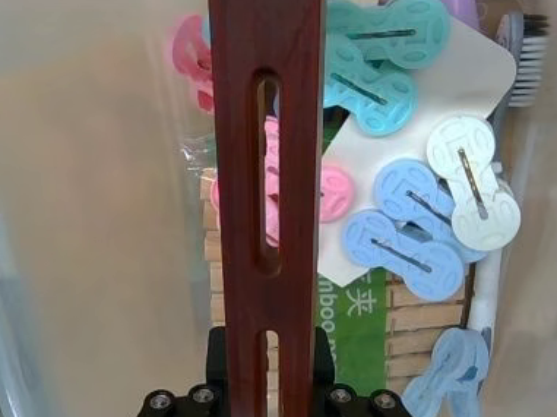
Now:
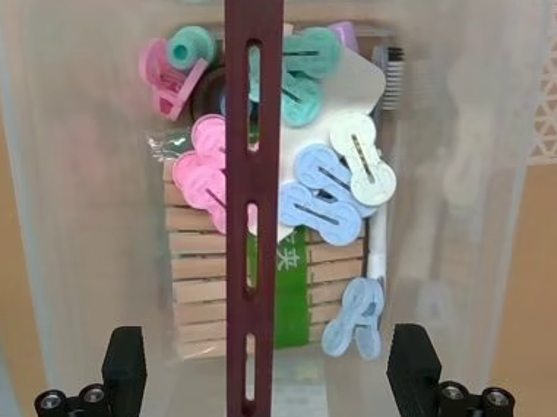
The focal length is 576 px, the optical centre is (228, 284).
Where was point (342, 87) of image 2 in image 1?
[449, 80]
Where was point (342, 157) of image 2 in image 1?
[443, 180]
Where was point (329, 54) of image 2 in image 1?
[431, 34]
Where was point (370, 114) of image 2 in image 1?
[488, 119]
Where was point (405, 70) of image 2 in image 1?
[550, 50]
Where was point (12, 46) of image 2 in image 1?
out of view
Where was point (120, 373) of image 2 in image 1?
on the gripper
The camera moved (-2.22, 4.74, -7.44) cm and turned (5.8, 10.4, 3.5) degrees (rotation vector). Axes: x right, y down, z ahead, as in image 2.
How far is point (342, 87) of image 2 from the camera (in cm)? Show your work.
Same point in image 1: (449, 80)
Lens distortion: small
With the camera's turn undone = (449, 80) rotated by (-5.8, -10.4, -3.5) degrees = (321, 143)
Disparity in y = 143 - 87 = 56 px
Pixels from centre = 143 - 284 = -141 px
Depth = (focal length * move down - pixels from centre * move ahead) / disparity = (576 * 4.74 - (-141) * (-7.44)) / 56 = (2730.24 - 1049.04) / 56 = 1681.2 / 56 = 30.0 cm
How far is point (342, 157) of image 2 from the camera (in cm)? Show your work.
Same point in image 1: (443, 180)
Lens distortion: small
With the camera's turn undone = (443, 180) rotated by (-5.8, -10.4, -3.5) degrees = (324, 234)
Disparity in y = 234 - 157 = 77 px
Pixels from centre = 234 - 284 = -50 px
Depth = (focal length * move down - pixels from centre * move ahead) / disparity = (576 * 4.74 - (-50) * (-7.44)) / 77 = (2730.24 - 372) / 77 = 2358.24 / 77 = 30.6 cm
